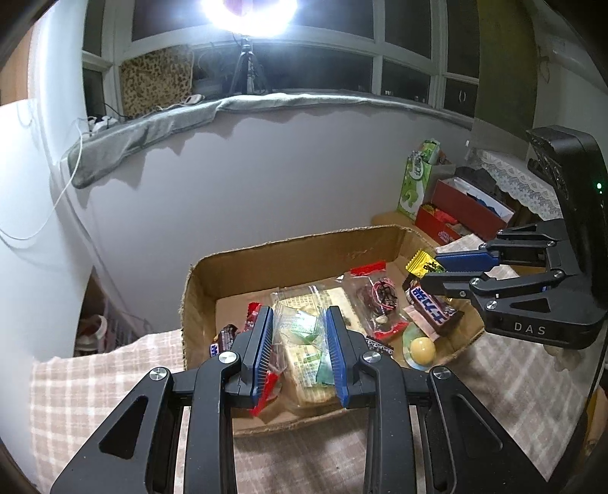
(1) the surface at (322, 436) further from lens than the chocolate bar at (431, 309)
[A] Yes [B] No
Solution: [B] No
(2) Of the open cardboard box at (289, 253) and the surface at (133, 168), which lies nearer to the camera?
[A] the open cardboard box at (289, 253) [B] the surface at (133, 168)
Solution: [A] the open cardboard box at (289, 253)
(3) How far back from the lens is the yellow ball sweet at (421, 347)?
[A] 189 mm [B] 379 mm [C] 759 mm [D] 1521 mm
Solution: [A] 189 mm
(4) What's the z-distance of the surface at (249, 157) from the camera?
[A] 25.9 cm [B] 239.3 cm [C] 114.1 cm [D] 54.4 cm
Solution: [D] 54.4 cm
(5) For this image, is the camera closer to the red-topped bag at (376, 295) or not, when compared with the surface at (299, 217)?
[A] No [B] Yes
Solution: [B] Yes
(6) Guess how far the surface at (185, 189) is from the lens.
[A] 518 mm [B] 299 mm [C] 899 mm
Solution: [A] 518 mm
